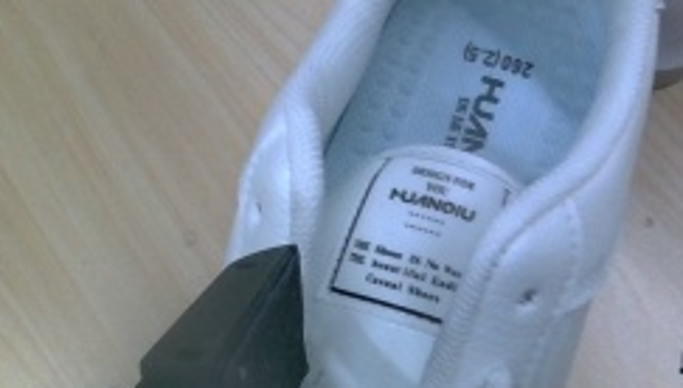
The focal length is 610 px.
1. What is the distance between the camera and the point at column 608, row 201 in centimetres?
about 11.3 cm
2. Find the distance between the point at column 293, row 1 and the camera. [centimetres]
about 25.5 cm
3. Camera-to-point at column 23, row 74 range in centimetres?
about 27.2 cm
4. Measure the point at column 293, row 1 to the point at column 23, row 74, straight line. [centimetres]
about 11.3 cm
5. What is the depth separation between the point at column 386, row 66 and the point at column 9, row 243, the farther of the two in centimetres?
about 7.3 cm
